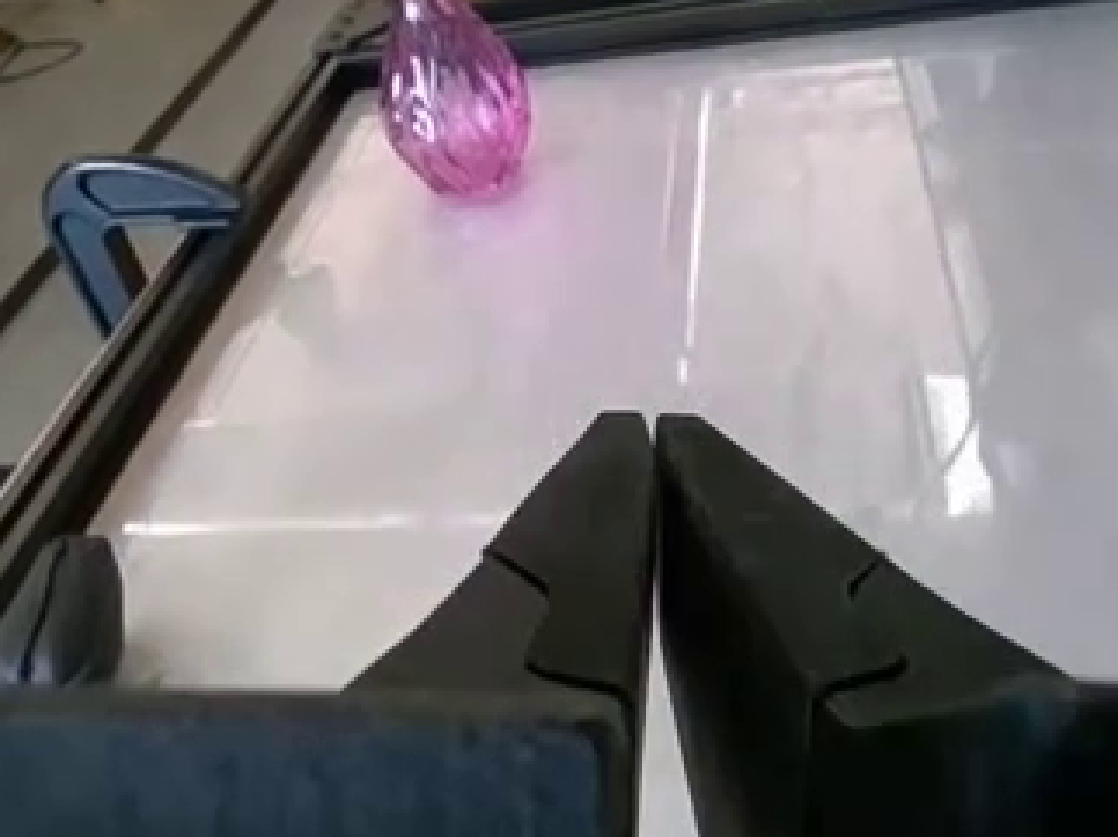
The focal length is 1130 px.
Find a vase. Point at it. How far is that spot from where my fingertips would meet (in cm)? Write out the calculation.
Where the fingertips would meet: at (660, 473), depth: about 11.0 cm
Vase: at (453, 78), depth: about 44.5 cm
Forward = object depth - fingertip depth = 44.5 - 11.0 = 33.5 cm
Right of the fingertips: about -5.1 cm
Down from the fingertips: about -9.7 cm
Straight-line distance = sqrt(forward^2 + right^2 + down^2) = sqrt(33.5^2 + (-5.1)^2 + (-9.7)^2) = 35.2 cm
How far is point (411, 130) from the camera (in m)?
0.454
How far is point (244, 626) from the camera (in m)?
0.310
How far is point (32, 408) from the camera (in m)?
1.908
